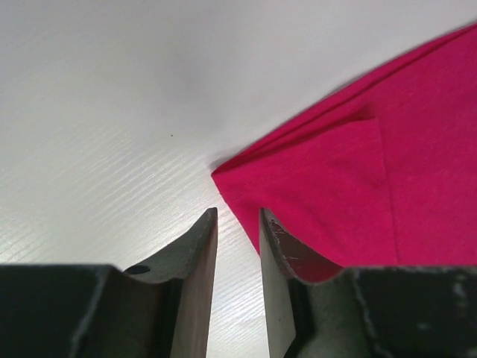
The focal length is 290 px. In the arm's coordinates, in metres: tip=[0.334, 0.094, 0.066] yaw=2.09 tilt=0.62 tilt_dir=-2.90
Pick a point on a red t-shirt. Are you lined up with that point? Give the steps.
Red t-shirt: at (336, 186)
Spot straight below the gripper: (218, 182)
Gap right in the image ≈ 0.091 m
Gap up in the image ≈ -0.010 m
Image right, in the arm's axes = (cos(yaw), sin(yaw)) = (cos(2.09), sin(2.09)) = (-0.496, 0.868)
Image up, in the arm's axes = (-sin(yaw), cos(yaw)) = (-0.868, -0.496)
Move = gap right · image right + gap up · image up = 0.091 · (-0.496, 0.868) + (-0.010) · (-0.868, -0.496) = (-0.036, 0.084) m
Target = tip + move = (0.334, 0.094) + (-0.036, 0.084) = (0.298, 0.178) m
Distance to move = √((-0.036)² + 0.084²) = 0.091 m
Lined up (within 0.02 m)? 0.091 ≥ 0.02, so no
